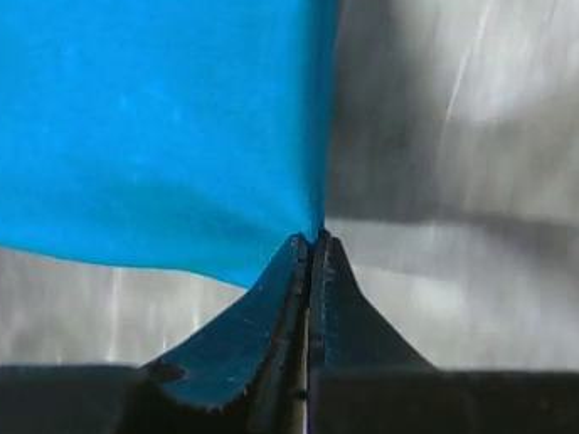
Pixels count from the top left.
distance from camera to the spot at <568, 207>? 5.5 inches
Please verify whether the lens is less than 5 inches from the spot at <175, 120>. no
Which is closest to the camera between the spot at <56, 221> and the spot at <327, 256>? the spot at <327, 256>
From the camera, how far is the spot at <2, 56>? 9.0 inches
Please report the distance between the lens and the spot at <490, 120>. 5.7 inches
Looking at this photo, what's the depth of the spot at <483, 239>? 6.1 inches
